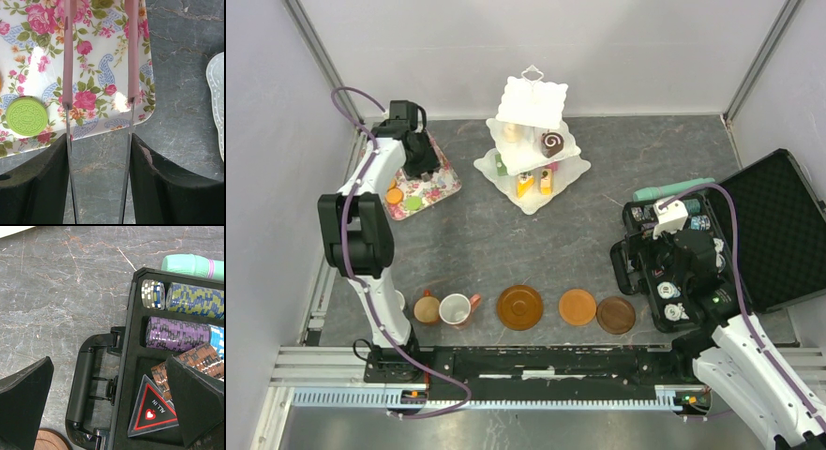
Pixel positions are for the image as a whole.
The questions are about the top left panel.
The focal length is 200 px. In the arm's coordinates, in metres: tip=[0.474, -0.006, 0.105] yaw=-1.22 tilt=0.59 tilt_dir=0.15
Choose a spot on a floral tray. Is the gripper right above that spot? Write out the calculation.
Floral tray: at (106, 28)
Going straight down, the gripper lands at: (89, 106)
Error right in the image ~ 0.018 m
Error up in the image ~ 0.083 m
Image right, in the arm's axes = (cos(yaw), sin(yaw)) = (cos(-1.22), sin(-1.22)) = (0.344, -0.939)
Image up, in the arm's axes = (-sin(yaw), cos(yaw)) = (0.939, 0.344)
Move = error right * image right + error up * image up = 0.018 * (0.344, -0.939) + 0.083 * (0.939, 0.344) = (0.084, 0.012) m
Goal = tip + move = (0.474, -0.006) + (0.084, 0.012) = (0.558, 0.006) m
Distance to move = sqrt(0.084**2 + 0.012**2) = 0.085 m
Lined up (within 0.02 m)? 0.085 >= 0.02, so no
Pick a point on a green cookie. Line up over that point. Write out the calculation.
Green cookie: at (26, 115)
Going straight down, the gripper lands at: (89, 106)
Error right in the image ~ -0.069 m
Error up in the image ~ -0.006 m
Image right, in the arm's axes = (cos(yaw), sin(yaw)) = (cos(-1.22), sin(-1.22)) = (0.344, -0.939)
Image up, in the arm's axes = (-sin(yaw), cos(yaw)) = (0.939, 0.344)
Move = error right * image right + error up * image up = -0.069 * (0.344, -0.939) + (-0.006) * (0.939, 0.344) = (-0.029, 0.063) m
Goal = tip + move = (0.474, -0.006) + (-0.029, 0.063) = (0.445, 0.057) m
Distance to move = sqrt((-0.029)**2 + 0.063**2) = 0.069 m
Already lined up (within 0.02 m)? 0.069 >= 0.02, so no
